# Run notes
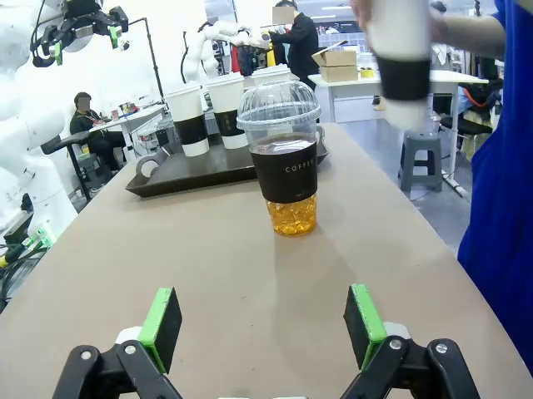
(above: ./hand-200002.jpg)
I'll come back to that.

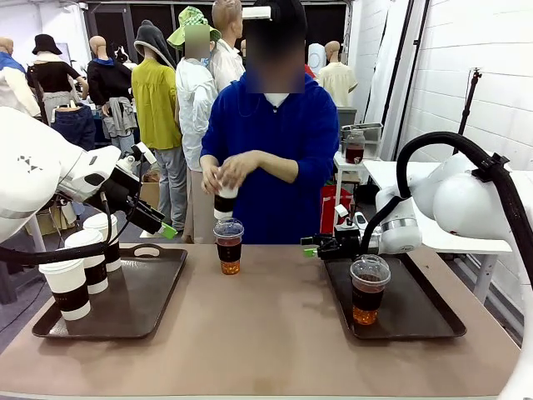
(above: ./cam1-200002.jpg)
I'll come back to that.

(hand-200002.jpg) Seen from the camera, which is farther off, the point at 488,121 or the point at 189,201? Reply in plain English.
The point at 488,121.
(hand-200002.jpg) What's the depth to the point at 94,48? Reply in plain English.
It's roughly 81.3 inches from the lens.
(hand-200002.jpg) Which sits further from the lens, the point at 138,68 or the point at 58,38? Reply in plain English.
the point at 138,68
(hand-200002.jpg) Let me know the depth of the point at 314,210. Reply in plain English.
It's 14.1 inches away.
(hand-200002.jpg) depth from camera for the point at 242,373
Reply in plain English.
I'd estimate 8.4 inches.
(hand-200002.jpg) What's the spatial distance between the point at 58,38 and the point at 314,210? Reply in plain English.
It comes to 18.2 inches.
